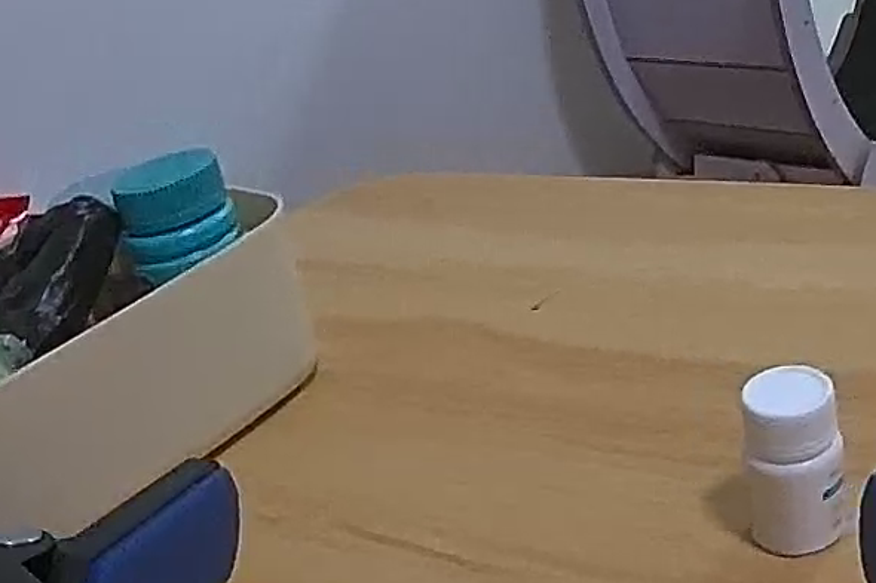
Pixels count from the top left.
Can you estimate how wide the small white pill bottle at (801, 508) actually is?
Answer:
Around 2.7 centimetres
